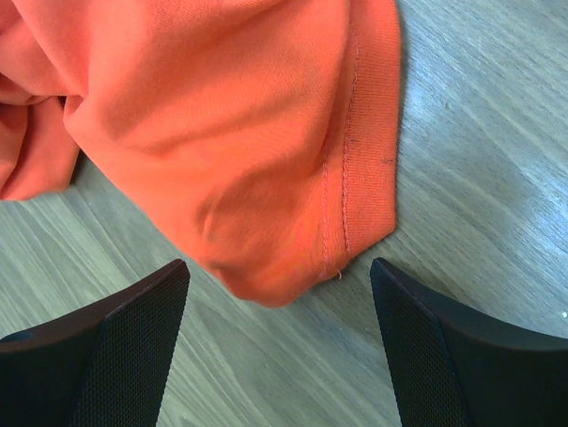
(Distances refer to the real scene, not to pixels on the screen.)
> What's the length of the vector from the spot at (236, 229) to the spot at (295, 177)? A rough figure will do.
I'd say 3 centimetres.
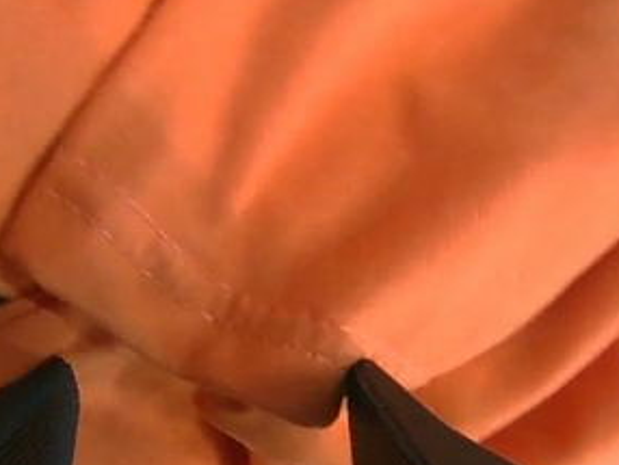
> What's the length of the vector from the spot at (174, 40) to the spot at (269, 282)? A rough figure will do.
I'd say 4 centimetres.
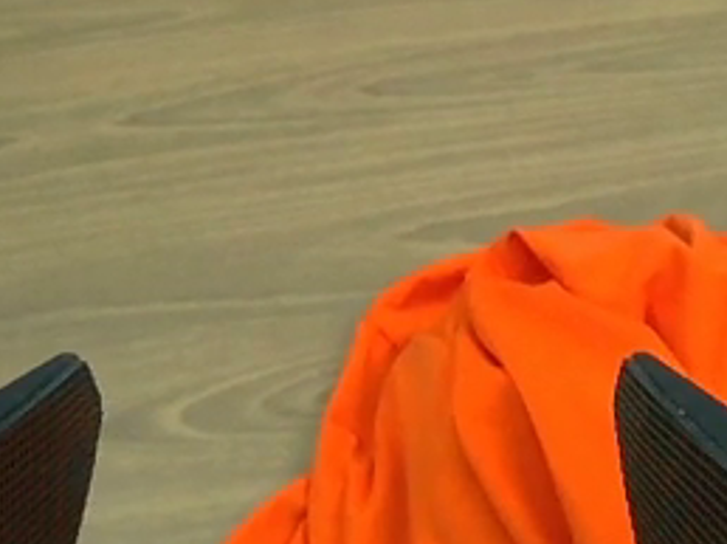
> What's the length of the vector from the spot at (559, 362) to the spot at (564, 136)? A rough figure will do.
I'd say 20 centimetres.
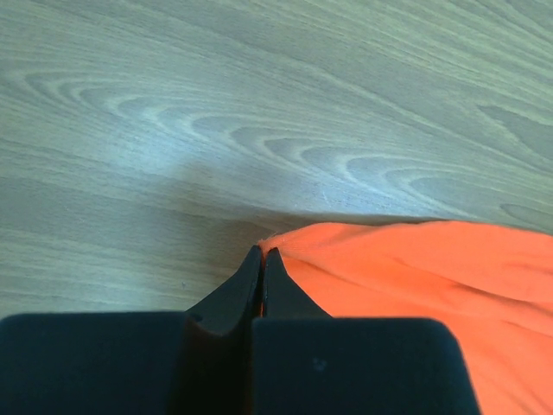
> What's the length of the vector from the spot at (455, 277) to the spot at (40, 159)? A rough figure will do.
I'd say 31 centimetres.
